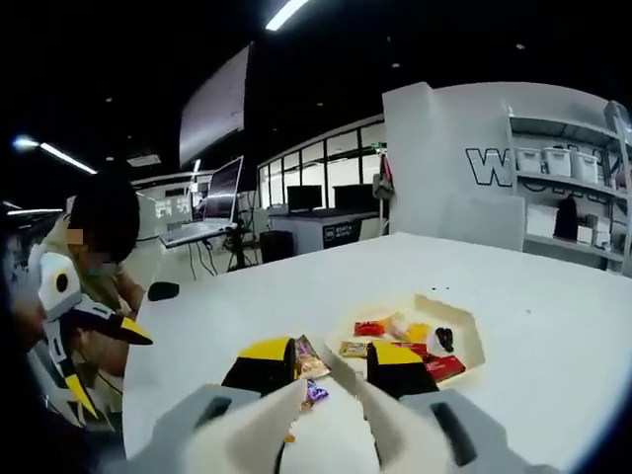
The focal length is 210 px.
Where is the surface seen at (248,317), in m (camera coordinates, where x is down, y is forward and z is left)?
(0.130, 0.344, 0.143)

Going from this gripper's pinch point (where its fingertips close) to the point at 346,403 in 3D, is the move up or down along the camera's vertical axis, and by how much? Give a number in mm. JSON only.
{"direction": "down", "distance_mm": 108}

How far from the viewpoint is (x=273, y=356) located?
80 mm

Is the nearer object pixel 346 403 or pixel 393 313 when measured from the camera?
pixel 346 403

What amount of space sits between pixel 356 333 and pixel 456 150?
2587 millimetres

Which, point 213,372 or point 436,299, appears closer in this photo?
point 213,372

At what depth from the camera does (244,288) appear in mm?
469

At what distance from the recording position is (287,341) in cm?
9.7

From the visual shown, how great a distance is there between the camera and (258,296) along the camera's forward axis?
0.428 metres

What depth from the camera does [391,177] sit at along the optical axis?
97.02 inches

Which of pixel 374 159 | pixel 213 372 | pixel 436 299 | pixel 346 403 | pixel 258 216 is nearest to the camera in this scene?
pixel 346 403

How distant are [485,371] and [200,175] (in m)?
6.418

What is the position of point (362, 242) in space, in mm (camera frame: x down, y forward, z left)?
(-17, 918, -160)

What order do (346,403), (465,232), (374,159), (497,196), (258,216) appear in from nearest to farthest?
(346,403) → (465,232) → (497,196) → (374,159) → (258,216)

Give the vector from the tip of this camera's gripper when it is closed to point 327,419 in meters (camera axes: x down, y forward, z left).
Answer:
(0.113, 0.023, 0.011)

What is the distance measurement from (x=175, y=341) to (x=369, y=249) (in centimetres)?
70.1

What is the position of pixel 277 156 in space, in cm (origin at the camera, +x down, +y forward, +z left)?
(-232.7, 493.3, 126.6)

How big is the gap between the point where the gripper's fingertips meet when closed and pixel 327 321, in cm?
21.9

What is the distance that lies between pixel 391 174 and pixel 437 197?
0.666 meters

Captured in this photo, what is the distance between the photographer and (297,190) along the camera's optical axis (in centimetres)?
279.4

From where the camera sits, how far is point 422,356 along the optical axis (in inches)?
8.02

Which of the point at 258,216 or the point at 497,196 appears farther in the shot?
the point at 258,216

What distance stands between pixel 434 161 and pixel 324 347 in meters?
2.485

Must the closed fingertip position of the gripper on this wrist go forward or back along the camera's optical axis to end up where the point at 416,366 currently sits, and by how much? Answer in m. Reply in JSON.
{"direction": "back", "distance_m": 0.051}

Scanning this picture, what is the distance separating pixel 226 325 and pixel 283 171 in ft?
16.711

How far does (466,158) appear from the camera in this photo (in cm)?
189.1

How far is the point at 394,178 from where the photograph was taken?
2.455 meters
